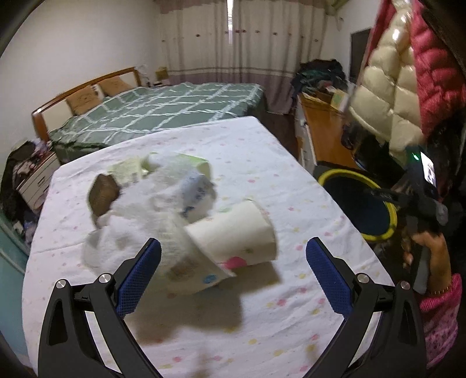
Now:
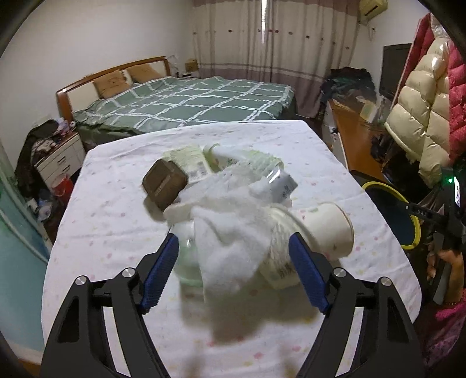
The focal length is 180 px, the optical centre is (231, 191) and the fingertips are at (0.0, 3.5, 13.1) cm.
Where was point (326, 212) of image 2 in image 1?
[237, 212]
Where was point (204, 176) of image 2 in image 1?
[134, 186]
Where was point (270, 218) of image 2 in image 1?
[158, 224]
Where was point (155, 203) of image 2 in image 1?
[96, 215]
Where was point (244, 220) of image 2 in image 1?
[140, 225]
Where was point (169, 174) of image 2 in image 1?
[101, 188]
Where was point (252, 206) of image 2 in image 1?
[145, 212]
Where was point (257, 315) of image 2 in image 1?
[175, 319]
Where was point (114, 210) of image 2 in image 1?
[69, 224]
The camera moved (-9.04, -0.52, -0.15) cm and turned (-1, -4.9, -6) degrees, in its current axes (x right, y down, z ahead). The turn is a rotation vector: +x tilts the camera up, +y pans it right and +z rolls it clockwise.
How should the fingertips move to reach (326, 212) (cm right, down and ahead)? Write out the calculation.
Match in image 1: (237, 212)
Lens distortion: too large to triangulate
Estimated depth ≈ 18.9 cm
Right of the camera ≈ 11.1 cm
Down from the camera ≈ 2.5 cm
Offset = (right, down, depth) − fingertips = (11.1, 2.5, 18.9) − (0.0, 3.5, 13.1) = (11.1, -1.0, 5.8) cm
Between the fingers? no
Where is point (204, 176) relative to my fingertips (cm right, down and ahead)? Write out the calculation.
Match in image 1: (134, 186)
Lens distortion: too large to triangulate
Estimated depth ≈ 27.9 cm
Right of the camera = (x − centre x) × depth / focal length = (204 − 231) × 27.9 / 180 = -4.2 cm
Down from the camera = (y − centre y) × depth / focal length = (176 − 191) × 27.9 / 180 = -2.3 cm
Offset = (right, down, depth) − fingertips = (-4.2, -2.3, 27.9) − (0.0, 3.5, 13.1) = (-4.2, -5.8, 14.8) cm
Between the fingers? no
